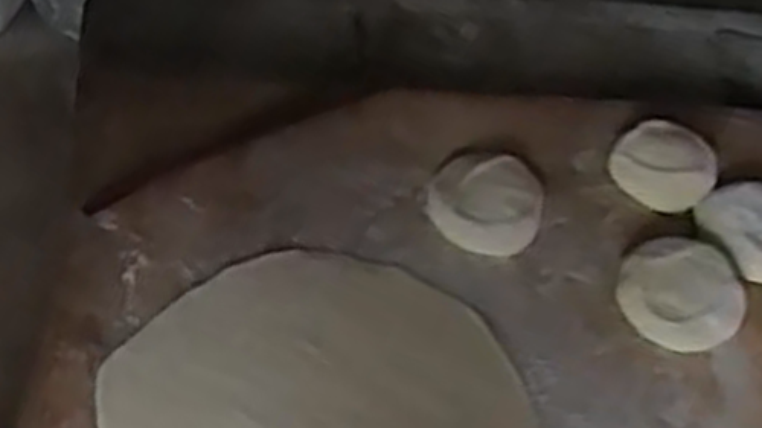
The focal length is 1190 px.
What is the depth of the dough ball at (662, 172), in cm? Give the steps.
Edge pixels: (606, 166), (718, 166)
Real span ≈ 7.1 cm
Apparent span = 718 - 606 = 112 px
Depth = focal length · real span / apparent span = 1190 · 7.1 / 112 = 75.4 cm
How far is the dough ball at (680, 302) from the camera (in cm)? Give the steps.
Edge pixels: (614, 295), (746, 295)
Real span ≈ 7.8 cm
Apparent span = 746 - 614 = 132 px
Depth = focal length · real span / apparent span = 1190 · 7.8 / 132 = 70.3 cm
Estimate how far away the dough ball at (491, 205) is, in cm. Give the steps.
Edge pixels: (425, 205), (543, 205)
Real span ≈ 7.3 cm
Apparent span = 543 - 425 = 118 px
Depth = focal length · real span / apparent span = 1190 · 7.3 / 118 = 73.6 cm
